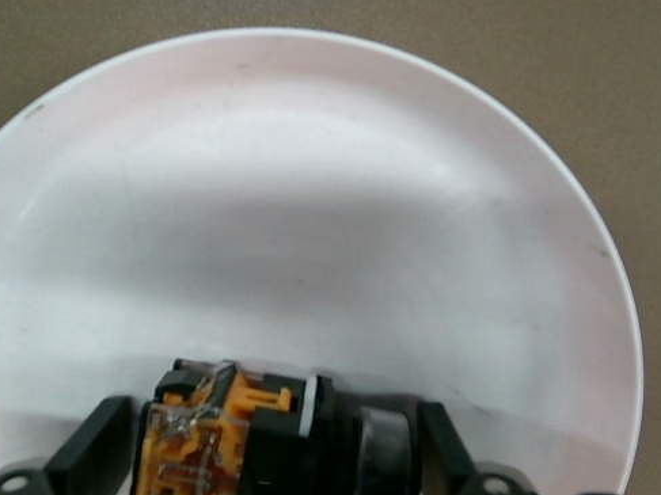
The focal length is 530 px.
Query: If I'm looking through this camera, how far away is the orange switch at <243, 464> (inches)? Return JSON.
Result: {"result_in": 4.7}
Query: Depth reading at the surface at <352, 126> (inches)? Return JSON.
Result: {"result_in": 5.1}
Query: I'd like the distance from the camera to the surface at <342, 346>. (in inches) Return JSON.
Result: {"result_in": 5.6}
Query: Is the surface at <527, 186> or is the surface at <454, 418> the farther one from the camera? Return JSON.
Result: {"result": "surface at <454, 418>"}
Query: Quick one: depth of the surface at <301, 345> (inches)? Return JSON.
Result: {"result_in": 5.6}
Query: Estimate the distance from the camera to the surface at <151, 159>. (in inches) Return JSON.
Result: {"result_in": 5.1}
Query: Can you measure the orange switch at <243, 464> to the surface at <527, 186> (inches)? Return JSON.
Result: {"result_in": 3.7}
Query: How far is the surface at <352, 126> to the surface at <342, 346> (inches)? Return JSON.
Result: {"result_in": 2.3}
